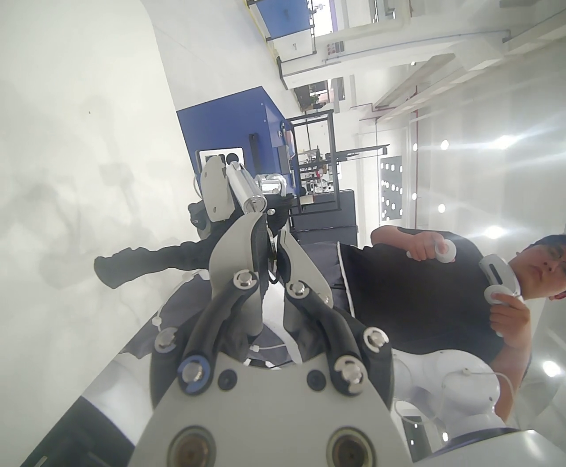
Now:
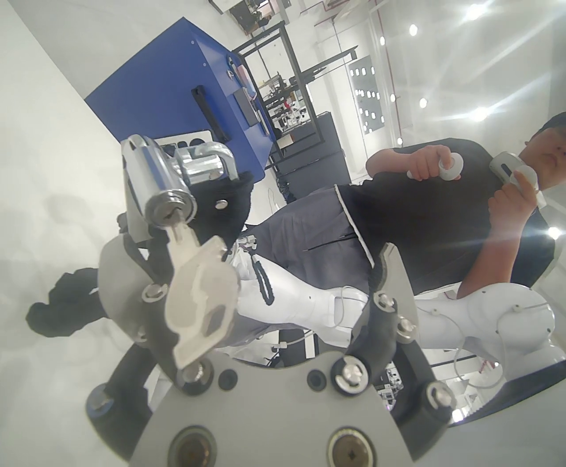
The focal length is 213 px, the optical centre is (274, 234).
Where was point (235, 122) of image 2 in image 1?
[272, 167]
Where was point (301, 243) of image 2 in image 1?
hidden
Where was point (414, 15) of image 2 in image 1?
[448, 133]
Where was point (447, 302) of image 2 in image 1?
[407, 354]
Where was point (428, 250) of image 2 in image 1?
[405, 318]
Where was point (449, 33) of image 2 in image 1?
[476, 155]
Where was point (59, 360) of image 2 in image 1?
[88, 266]
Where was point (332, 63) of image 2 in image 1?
[366, 151]
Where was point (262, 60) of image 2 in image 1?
[307, 133]
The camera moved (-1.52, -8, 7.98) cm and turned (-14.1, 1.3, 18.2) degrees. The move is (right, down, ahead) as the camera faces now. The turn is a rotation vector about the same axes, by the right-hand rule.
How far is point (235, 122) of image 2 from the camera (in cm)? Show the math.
Same point in image 1: (272, 167)
Lens distortion: small
With the camera's turn undone = (272, 167) rotated by (14.1, -1.3, -18.2) degrees = (234, 109)
Shift in y = 109 − 122 = -13 px
Pixels from centre = 109 − 234 = -125 px
Depth = (focal length × move down − pixels from centre × move ahead) / shift = (213 × (-8) − (-125) × 7.98) / (-13) = (-1704 − (-997.5)) / (-13) = -706.5 / (-13) = 54.3 cm
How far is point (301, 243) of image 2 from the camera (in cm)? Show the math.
Same point in image 1: hidden, so can't triangulate
Depth ≈ 68.4 cm
